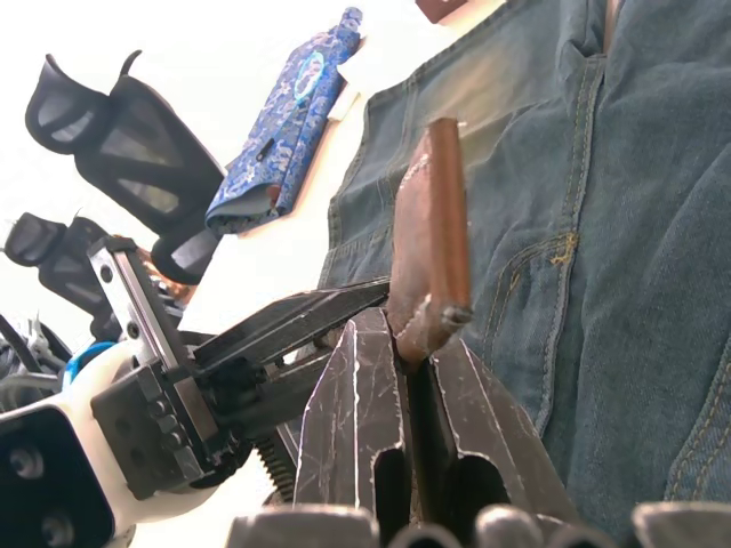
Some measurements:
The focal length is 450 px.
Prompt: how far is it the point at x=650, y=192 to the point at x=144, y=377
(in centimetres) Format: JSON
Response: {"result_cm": 22.7}

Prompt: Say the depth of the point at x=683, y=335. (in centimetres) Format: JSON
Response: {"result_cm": 17.7}

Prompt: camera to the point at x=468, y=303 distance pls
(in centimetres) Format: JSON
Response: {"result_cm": 6.2}

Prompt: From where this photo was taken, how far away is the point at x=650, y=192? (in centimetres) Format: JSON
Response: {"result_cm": 21.3}

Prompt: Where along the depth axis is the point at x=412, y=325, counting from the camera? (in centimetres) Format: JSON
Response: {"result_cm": 7.0}

